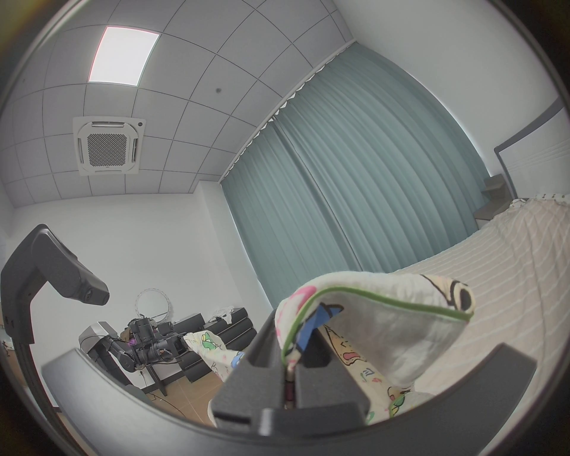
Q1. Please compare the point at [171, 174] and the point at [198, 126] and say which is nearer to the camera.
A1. the point at [198, 126]

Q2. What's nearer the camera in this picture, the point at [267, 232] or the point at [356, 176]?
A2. the point at [356, 176]

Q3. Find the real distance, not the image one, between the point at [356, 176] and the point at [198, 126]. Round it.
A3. about 208 cm

